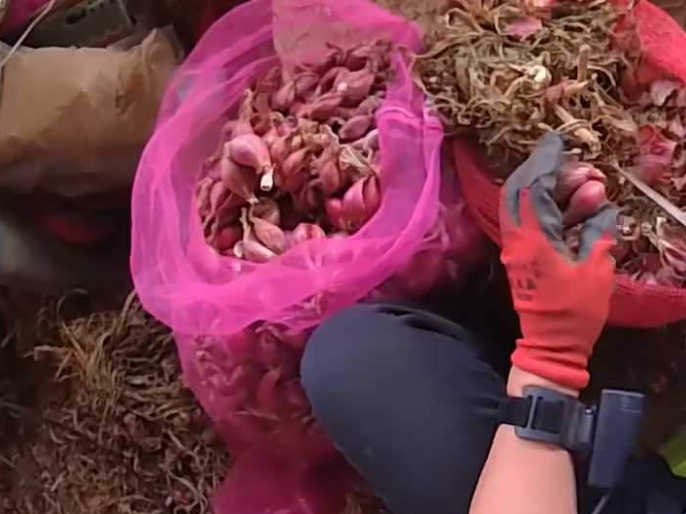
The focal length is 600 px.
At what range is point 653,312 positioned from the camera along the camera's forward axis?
1.570ft

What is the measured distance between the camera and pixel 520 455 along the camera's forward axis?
368 mm

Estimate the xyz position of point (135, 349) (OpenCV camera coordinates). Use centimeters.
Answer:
(-39.3, 16.8, 105.1)

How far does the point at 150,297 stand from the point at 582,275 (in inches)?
14.66

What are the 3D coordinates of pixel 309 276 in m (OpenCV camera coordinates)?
(-0.031, 0.017, 0.537)

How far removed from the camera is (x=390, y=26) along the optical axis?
615mm

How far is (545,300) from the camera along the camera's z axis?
0.37 metres

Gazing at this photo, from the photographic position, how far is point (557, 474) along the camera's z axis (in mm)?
364

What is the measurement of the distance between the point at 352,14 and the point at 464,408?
456 mm

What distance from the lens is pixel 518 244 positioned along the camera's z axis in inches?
15.34

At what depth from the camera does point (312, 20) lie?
0.74 metres

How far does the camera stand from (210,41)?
620mm

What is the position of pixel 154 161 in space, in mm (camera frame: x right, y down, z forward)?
(-204, -96, 607)

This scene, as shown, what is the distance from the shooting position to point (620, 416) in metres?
0.36
